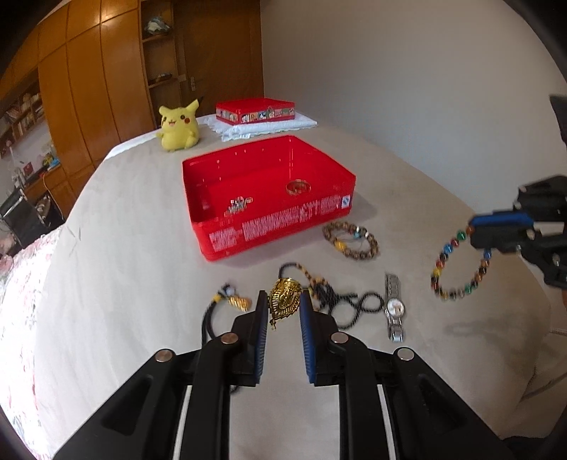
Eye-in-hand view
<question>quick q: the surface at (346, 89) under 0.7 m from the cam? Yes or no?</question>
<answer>No.</answer>
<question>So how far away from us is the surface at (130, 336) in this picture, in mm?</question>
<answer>199 mm or so.</answer>
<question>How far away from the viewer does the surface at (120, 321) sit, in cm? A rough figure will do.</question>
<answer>Approximately 21 cm.</answer>
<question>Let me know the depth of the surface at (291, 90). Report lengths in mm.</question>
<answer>The surface at (291, 90) sits about 1756 mm away.</answer>
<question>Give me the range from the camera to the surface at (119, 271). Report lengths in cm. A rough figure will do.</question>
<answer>The surface at (119, 271) sits about 27 cm away.</answer>
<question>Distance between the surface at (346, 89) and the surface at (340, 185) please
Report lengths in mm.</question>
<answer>1340 mm or so.</answer>
